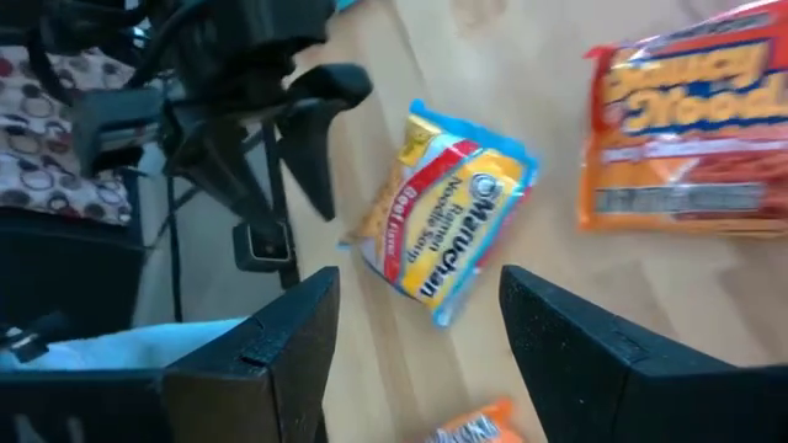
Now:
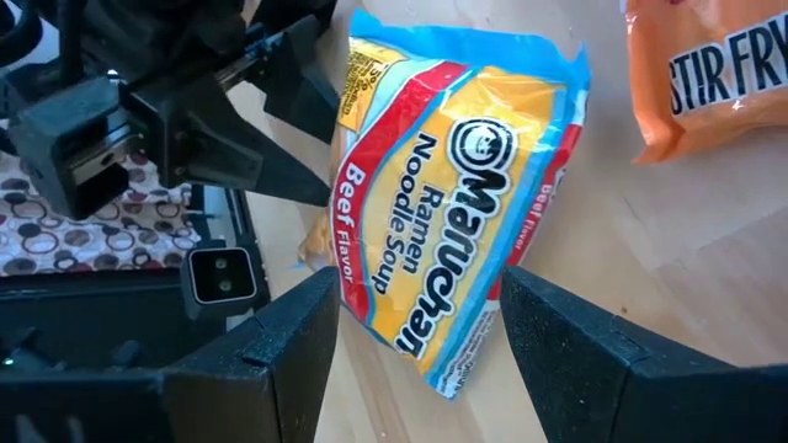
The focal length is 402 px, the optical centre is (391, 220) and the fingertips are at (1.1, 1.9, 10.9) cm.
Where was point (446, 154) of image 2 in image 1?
[466, 188]
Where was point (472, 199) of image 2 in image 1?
[477, 213]
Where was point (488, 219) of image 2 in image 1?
[483, 224]
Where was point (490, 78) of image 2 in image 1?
[492, 154]
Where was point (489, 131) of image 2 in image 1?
[491, 180]
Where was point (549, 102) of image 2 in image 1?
[520, 173]
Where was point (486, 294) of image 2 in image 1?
[476, 263]
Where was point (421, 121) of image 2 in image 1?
[454, 169]
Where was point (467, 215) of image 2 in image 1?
[472, 221]
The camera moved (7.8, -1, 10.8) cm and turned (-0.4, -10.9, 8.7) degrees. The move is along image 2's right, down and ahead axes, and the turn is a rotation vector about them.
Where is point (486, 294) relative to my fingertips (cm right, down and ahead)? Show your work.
Same point in image 1: (476, 263)
Lens distortion: small
With the camera's turn undone = (476, 263) rotated by (0.4, 10.9, -8.7) degrees = (566, 243)
Disparity in x = 566 - 486 = 80 px
Pixels from centre = 566 - 391 = 175 px
Depth = (focal length × move right - pixels from centre × move ahead) / disparity = (402 × 7.8 - 175 × 10.8) / 80 = (3135.6 - 1890) / 80 = 1245.6 / 80 = 15.6 cm
Right of the camera = (x - centre x) × depth / focal length = (486 - 391) × 15.6 / 402 = 3.7 cm
Down from the camera = (y - centre y) × depth / focal length = (294 - 220) × 15.6 / 402 = 2.9 cm
Offset = (right, down, depth) - fingertips = (3.7, 2.9, 15.6) - (1.1, 1.9, 10.9) = (2.6, 1.0, 4.7) cm
Between the fingers? no
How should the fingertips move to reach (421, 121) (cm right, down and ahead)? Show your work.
Same point in image 1: (454, 169)
Lens distortion: small
With the camera's turn undone = (454, 169) rotated by (0.4, 10.9, -8.7) degrees = (526, 148)
Disparity in x = 526 - 421 = 105 px
Pixels from centre = 526 - 391 = 135 px
Depth = (focal length × move right - pixels from centre × move ahead) / disparity = (402 × 7.8 - 135 × 10.8) / 105 = (3135.6 - 1458) / 105 = 1677.6 / 105 = 16.0 cm
Right of the camera = (x - centre x) × depth / focal length = (421 - 391) × 16.0 / 402 = 1.2 cm
Down from the camera = (y - centre y) × depth / focal length = (121 - 220) × 16.0 / 402 = -3.9 cm
Offset = (right, down, depth) - fingertips = (1.2, -3.9, 16.0) - (1.1, 1.9, 10.9) = (0.1, -5.8, 5.1) cm
Between the fingers? no
